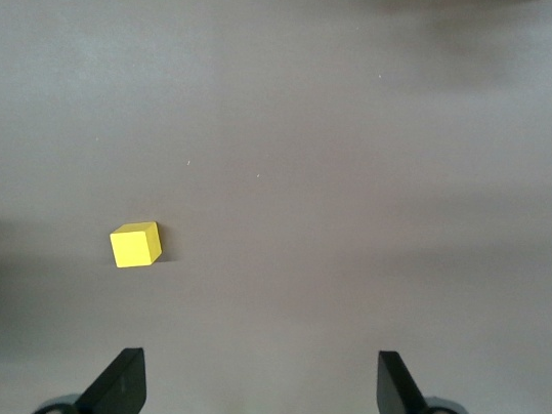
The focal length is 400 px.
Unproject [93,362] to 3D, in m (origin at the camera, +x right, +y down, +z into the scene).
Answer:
(-0.299, 0.255, 0.653)

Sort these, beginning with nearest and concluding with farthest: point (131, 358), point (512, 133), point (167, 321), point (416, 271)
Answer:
point (131, 358) → point (512, 133) → point (416, 271) → point (167, 321)

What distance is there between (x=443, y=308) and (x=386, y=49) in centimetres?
38.9

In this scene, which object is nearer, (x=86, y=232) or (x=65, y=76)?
(x=65, y=76)

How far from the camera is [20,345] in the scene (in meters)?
0.651

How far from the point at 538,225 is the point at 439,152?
18.7 cm

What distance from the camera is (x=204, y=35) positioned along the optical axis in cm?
52.1

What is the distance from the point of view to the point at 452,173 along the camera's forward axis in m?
0.547

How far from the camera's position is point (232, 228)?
0.584 m

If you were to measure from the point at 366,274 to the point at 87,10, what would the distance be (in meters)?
0.522

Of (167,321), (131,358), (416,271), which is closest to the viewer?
(131,358)

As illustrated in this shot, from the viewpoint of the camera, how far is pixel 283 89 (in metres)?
0.532

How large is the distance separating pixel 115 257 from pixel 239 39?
1.105 feet

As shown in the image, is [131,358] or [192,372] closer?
[131,358]

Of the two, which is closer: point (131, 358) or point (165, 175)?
point (131, 358)

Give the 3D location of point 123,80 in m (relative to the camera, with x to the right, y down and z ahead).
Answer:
(-0.204, -0.169, 0.541)

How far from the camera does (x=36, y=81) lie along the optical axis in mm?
547

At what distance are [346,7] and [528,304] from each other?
510mm

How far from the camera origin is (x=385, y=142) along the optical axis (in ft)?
1.777

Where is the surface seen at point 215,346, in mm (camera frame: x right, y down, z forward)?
(-97, 225, 634)

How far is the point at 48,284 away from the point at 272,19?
51.3cm

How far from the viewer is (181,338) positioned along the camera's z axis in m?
0.633

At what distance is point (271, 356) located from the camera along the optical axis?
63.3cm
